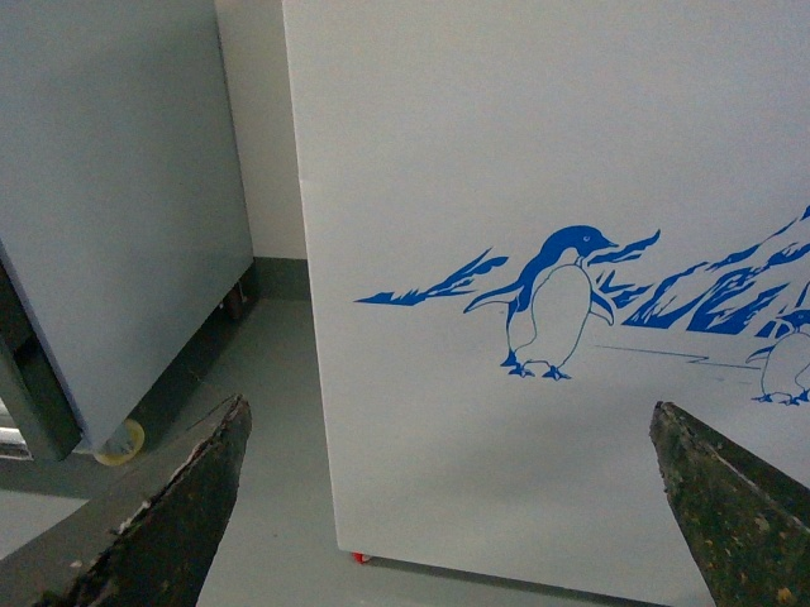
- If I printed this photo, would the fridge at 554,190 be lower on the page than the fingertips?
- No.
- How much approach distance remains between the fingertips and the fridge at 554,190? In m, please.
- About 0.243 metres.
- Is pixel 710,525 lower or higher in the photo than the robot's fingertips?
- In the photo, pixel 710,525 appears lower than the robot's fingertips.
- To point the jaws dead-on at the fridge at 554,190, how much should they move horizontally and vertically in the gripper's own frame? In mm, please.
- You'd move 89 millimetres to the right and 26 millimetres down.
